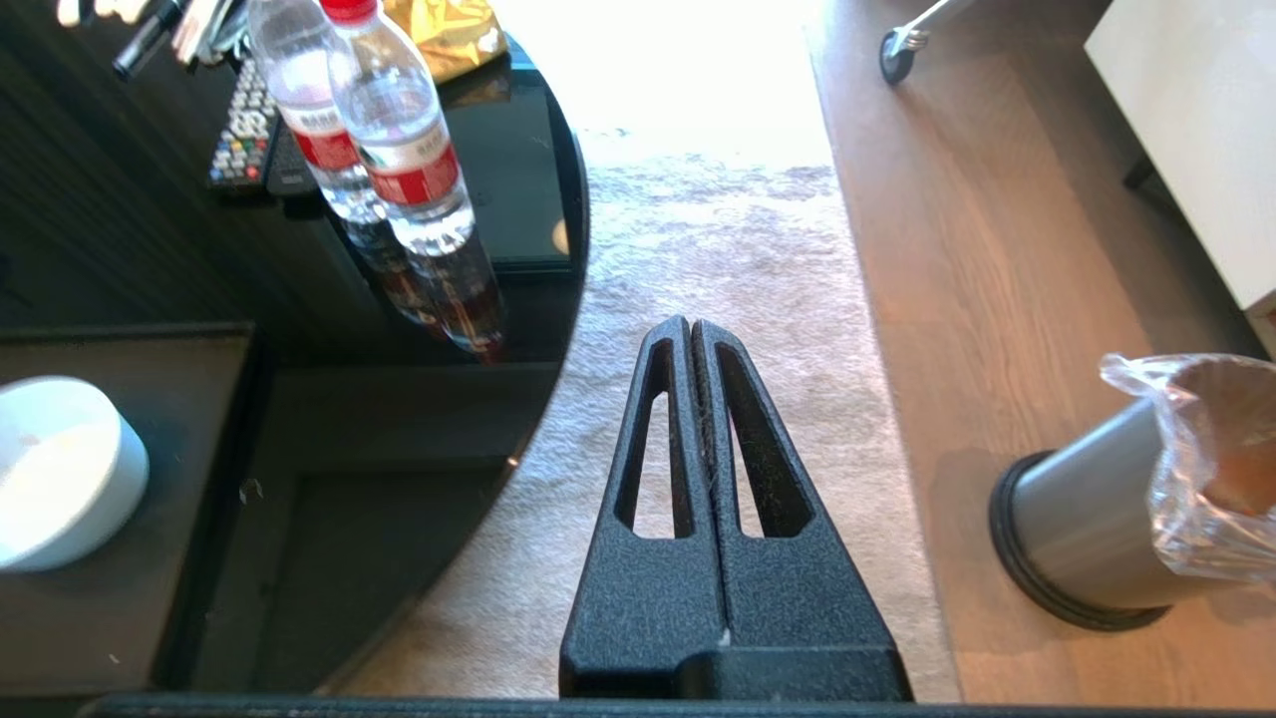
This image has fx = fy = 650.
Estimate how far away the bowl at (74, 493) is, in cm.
42.1
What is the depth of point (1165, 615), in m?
0.781
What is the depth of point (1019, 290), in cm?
102.1
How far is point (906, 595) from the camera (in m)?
0.788
